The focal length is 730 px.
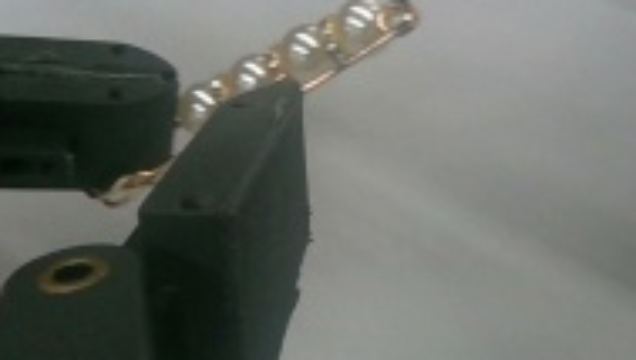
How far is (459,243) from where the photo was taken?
16.0 cm

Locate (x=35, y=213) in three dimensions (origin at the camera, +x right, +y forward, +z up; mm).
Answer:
(-69, 197, -8)

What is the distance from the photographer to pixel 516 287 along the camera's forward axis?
15.1 cm

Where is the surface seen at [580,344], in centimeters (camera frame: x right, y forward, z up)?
(5.2, 14.1, -3.3)

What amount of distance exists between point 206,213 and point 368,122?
11.4 cm

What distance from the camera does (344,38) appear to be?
13.7cm

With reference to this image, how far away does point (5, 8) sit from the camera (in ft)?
0.818

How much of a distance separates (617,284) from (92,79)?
0.110 m

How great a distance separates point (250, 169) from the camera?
0.275 feet

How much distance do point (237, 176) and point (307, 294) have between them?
3.38 inches

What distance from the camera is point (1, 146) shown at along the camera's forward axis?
139 millimetres

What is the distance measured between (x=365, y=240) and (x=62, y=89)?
0.070 metres

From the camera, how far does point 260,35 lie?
0.214m

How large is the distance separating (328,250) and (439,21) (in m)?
0.075

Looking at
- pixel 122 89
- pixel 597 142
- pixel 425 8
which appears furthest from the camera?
pixel 425 8

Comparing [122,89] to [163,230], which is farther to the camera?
[122,89]

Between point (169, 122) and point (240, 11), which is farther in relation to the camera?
point (240, 11)

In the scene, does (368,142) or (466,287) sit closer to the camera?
(466,287)

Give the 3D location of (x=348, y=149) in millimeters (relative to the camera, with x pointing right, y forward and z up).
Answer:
(8, 183, 8)

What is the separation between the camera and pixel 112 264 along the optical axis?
7.6cm

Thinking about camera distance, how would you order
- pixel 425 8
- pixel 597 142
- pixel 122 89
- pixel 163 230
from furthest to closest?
pixel 425 8 → pixel 597 142 → pixel 122 89 → pixel 163 230

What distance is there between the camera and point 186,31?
0.730 feet

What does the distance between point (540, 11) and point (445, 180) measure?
0.196ft
